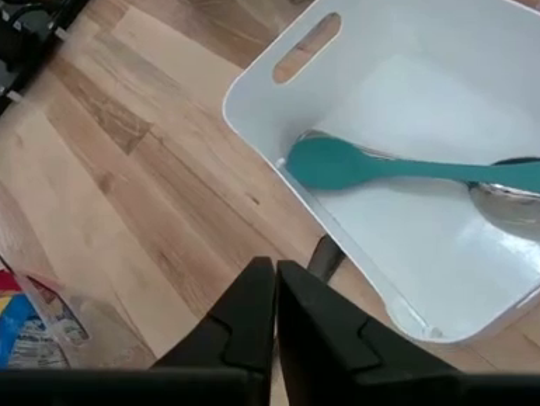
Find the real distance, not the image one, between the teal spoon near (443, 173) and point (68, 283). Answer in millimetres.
337

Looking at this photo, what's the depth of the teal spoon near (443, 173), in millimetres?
266

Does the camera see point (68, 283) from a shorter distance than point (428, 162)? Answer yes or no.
no

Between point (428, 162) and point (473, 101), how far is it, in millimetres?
56

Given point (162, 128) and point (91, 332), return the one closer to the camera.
point (91, 332)

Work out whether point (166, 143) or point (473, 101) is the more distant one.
point (166, 143)

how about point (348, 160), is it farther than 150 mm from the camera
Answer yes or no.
yes

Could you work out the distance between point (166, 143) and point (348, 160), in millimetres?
190

